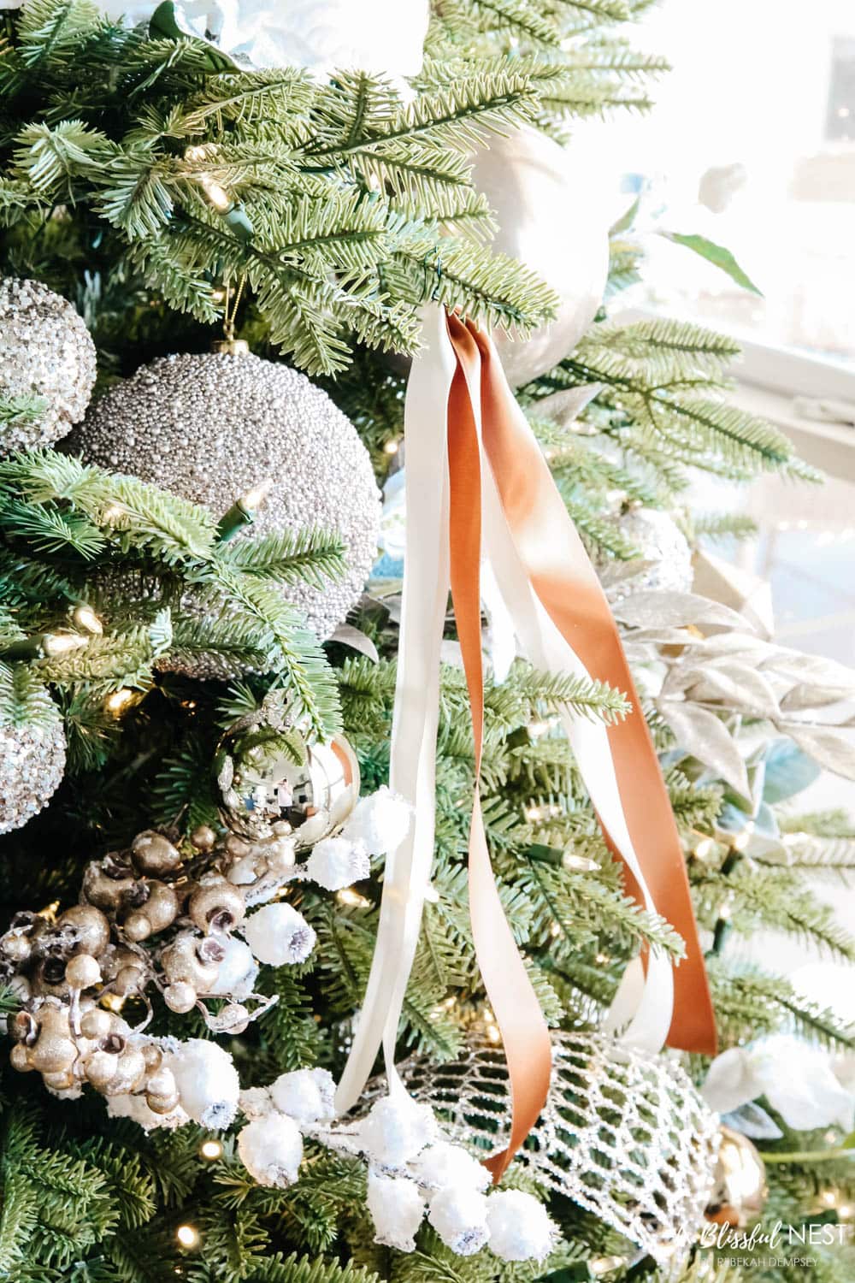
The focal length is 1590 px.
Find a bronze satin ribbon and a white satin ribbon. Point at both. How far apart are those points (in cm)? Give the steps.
Bronze satin ribbon: at (480, 875), depth ≈ 58.8 cm
White satin ribbon: at (413, 700), depth ≈ 58.5 cm
Gap in the image plane ≈ 7.0 cm
Depth gap = 58.8 - 58.5 = 0.3 cm
Straight-line distance = √(gap in the image plane² + depth gap²) = √(7.0² + 0.3²) = 7.0 cm
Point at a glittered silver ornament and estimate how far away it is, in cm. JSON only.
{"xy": [245, 451], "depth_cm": 56.9}
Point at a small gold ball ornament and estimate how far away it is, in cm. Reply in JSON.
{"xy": [737, 1182], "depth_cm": 72.9}
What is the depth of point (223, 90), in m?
0.525
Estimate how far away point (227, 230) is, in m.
0.537
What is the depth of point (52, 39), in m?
0.518
